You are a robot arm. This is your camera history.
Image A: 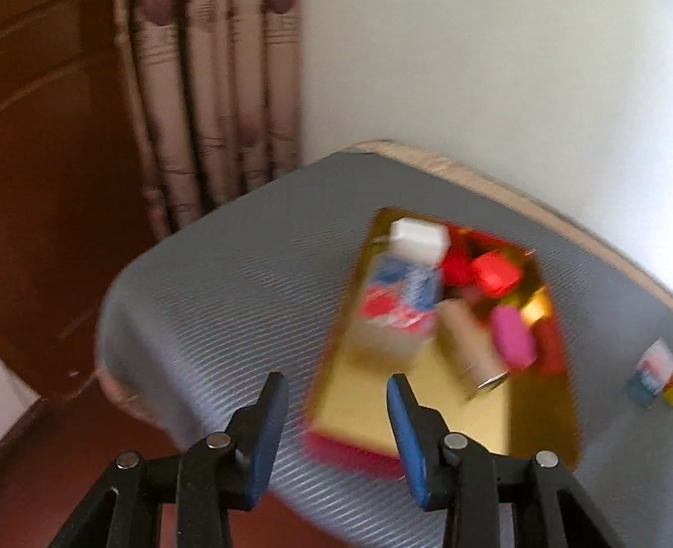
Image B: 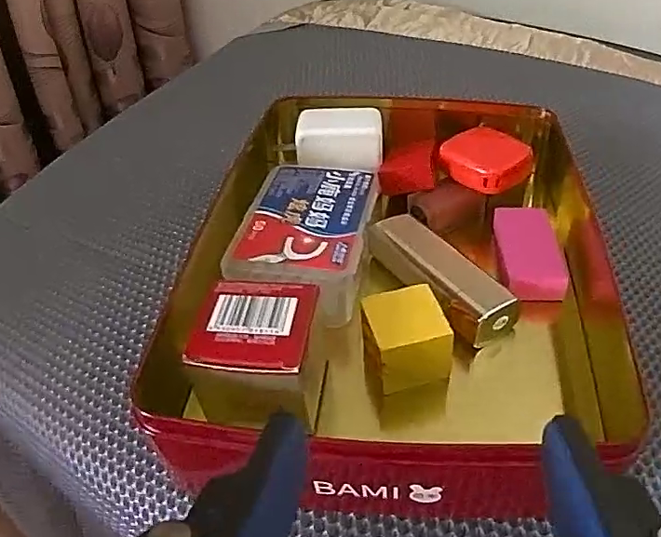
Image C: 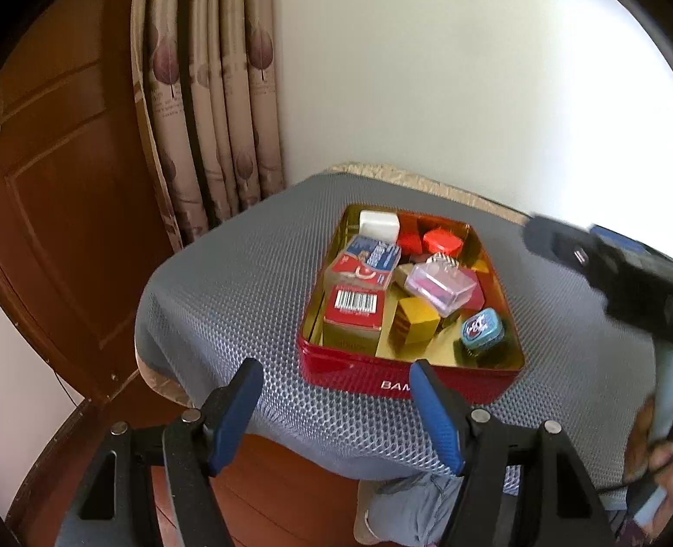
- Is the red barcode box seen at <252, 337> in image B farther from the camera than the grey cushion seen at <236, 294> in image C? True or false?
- false
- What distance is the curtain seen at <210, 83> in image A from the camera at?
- around 52.5 cm
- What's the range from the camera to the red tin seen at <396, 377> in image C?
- around 17.5 cm
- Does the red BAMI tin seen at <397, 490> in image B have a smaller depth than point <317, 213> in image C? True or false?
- true
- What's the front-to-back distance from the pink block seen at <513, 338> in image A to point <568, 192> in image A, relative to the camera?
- around 22.8 cm
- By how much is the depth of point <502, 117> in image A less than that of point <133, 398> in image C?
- 20.6 cm
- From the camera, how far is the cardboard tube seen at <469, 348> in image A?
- around 22.8 cm
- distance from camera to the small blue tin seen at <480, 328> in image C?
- around 21.2 cm
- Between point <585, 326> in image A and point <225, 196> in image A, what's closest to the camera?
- point <585, 326> in image A
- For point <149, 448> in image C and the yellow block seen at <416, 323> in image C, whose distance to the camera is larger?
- the yellow block seen at <416, 323> in image C
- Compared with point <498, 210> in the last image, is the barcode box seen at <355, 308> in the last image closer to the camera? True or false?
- true
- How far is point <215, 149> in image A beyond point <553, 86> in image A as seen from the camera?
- around 25.0 cm
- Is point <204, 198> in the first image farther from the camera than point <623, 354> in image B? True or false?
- true
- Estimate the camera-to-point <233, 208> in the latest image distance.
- around 76.8 cm
